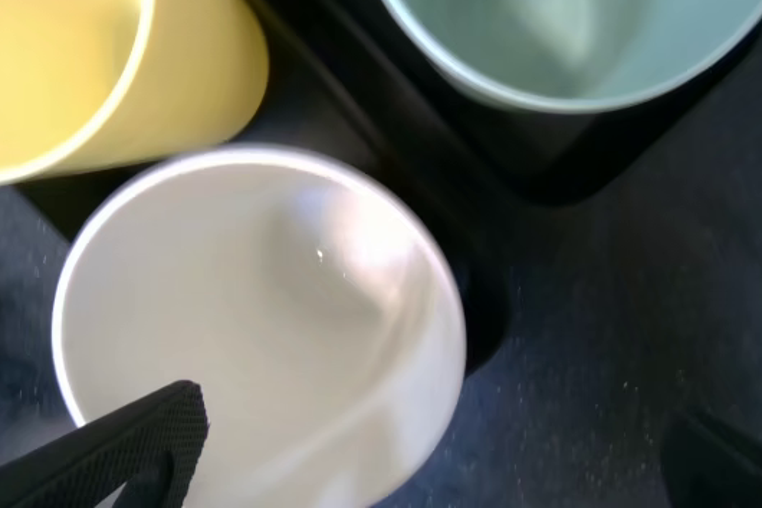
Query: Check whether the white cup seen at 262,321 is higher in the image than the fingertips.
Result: Yes
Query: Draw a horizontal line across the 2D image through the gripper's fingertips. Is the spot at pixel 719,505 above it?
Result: No
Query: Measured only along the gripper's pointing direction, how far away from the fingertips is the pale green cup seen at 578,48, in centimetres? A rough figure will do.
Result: 10 centimetres
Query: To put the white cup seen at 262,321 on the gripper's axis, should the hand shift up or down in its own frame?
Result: Down
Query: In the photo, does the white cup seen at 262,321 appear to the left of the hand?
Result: Yes
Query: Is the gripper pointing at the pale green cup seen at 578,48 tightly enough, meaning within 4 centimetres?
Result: No
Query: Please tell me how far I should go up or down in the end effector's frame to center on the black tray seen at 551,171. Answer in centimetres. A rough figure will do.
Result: Up by 2 centimetres
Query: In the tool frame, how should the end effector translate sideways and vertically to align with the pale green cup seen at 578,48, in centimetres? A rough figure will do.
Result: Right by 5 centimetres / up by 6 centimetres
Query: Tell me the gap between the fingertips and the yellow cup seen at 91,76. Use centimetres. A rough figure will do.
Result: 15 centimetres
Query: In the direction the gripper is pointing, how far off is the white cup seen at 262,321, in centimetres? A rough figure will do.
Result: 5 centimetres
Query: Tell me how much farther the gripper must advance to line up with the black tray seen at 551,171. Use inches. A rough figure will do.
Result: 3 inches
